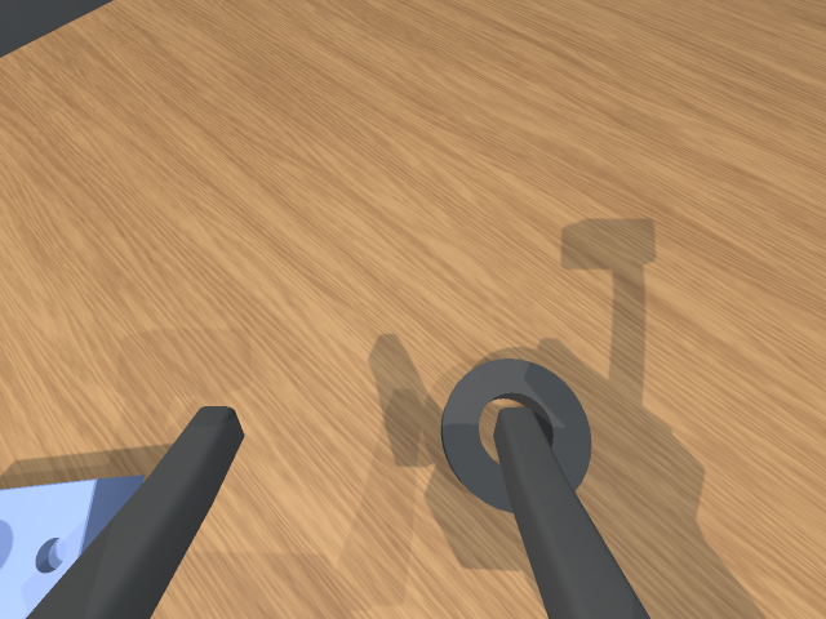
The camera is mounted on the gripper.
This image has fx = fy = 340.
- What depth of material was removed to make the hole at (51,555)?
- 0.005 meters
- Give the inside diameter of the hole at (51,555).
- 0.012 meters
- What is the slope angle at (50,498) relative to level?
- 0°
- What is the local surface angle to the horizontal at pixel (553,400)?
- 0°
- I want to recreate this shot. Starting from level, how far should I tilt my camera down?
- 68°
